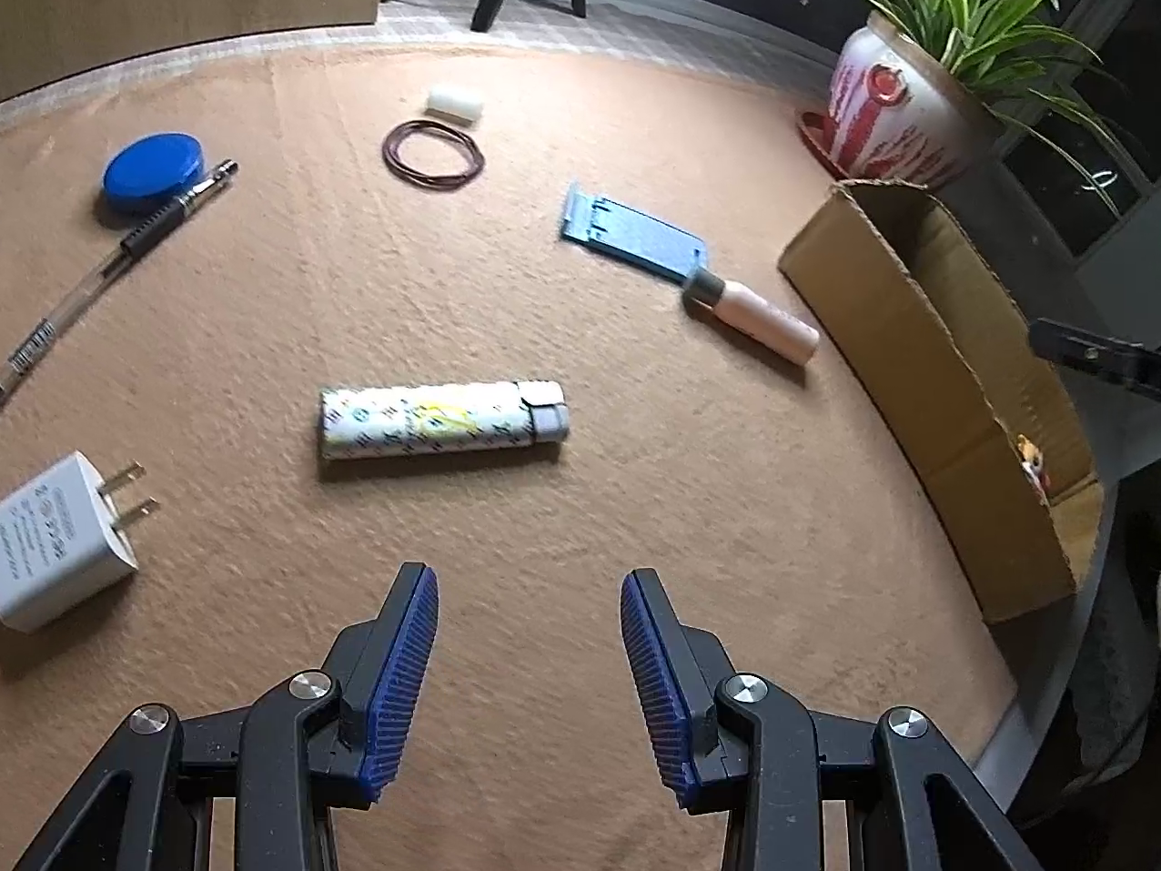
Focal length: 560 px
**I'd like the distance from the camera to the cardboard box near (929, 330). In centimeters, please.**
21.8 centimeters

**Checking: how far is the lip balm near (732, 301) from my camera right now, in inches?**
9.4 inches

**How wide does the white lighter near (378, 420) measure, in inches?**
0.9 inches

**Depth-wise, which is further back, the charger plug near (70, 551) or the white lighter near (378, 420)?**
the white lighter

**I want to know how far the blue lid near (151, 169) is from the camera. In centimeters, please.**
18.5 centimeters

